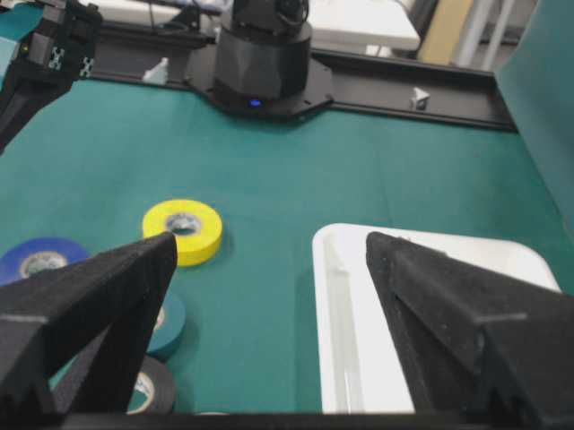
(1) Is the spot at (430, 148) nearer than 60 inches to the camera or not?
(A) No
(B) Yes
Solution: (B)
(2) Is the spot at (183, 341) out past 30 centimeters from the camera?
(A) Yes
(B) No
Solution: (A)
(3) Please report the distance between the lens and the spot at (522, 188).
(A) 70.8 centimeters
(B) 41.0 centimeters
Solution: (A)
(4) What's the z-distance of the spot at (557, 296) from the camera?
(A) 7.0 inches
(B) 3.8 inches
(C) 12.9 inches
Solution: (B)
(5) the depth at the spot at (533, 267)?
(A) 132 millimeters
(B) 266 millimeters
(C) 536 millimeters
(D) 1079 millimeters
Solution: (C)
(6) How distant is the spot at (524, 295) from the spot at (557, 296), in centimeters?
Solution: 0.5 centimeters
